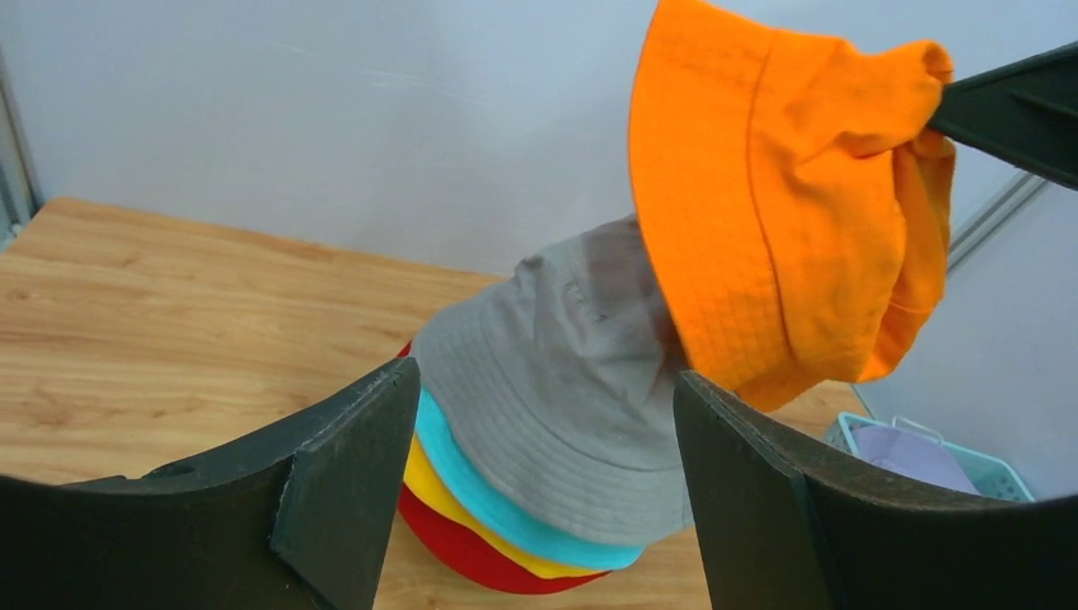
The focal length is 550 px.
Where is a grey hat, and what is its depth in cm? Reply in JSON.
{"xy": [552, 356], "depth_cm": 30.6}
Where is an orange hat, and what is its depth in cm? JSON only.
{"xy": [791, 170], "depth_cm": 23.1}
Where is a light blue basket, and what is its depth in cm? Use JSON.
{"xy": [993, 477], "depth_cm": 73.5}
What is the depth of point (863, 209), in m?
0.228
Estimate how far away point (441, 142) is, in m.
0.617
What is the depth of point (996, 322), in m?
0.791
